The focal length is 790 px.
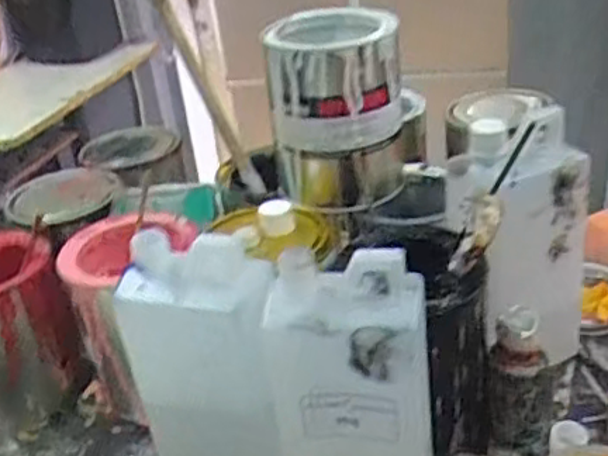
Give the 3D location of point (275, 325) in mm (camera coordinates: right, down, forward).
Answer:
(-17, 58, 468)

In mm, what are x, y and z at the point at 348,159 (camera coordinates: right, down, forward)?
(35, -54, 625)

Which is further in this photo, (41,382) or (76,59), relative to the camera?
(76,59)

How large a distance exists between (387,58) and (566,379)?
12.41 inches

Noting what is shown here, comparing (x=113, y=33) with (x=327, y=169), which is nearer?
(x=327, y=169)

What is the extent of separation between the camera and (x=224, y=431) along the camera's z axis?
1.765 feet

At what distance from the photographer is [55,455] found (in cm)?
66.2

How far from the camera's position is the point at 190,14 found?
2.178 m

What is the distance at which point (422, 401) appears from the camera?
0.474 meters

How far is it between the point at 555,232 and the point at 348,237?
15.8 cm

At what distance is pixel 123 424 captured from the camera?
676 mm

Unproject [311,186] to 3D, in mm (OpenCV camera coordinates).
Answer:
(6, -34, 652)

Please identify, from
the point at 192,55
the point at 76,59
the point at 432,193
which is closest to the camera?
the point at 432,193

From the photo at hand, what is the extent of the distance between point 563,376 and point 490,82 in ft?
5.954

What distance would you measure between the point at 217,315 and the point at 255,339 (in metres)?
0.027

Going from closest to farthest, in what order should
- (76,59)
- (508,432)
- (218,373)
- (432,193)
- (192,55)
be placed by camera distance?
(218,373) → (508,432) → (432,193) → (76,59) → (192,55)

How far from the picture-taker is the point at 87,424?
0.698m

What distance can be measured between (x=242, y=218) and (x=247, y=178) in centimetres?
9.8

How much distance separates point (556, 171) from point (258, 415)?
11.06 inches

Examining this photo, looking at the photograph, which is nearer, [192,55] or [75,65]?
[75,65]

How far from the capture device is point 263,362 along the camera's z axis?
1.600 feet

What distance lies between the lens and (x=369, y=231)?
0.621 m

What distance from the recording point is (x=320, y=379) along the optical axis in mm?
481
